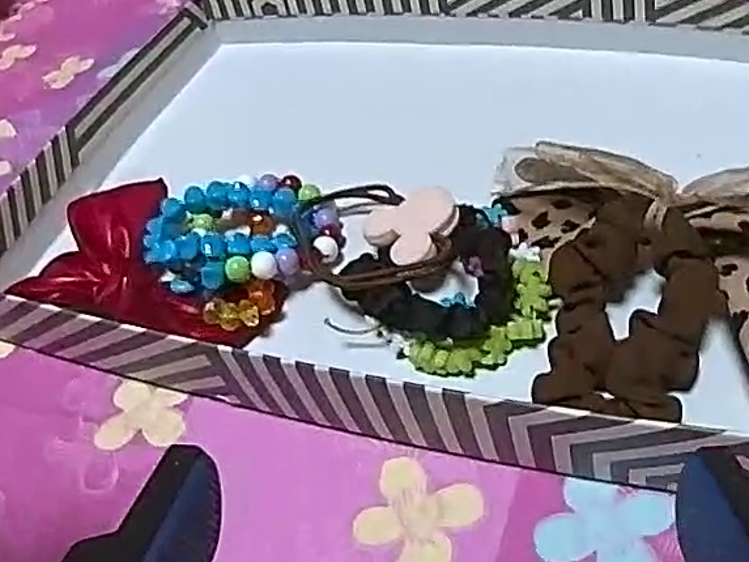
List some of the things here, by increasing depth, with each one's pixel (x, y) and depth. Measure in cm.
- brown scrunchie: [642, 374], 22.2 cm
- green beaded hair tie: [527, 326], 25.6 cm
- blue beaded bracelet: [213, 237], 28.9 cm

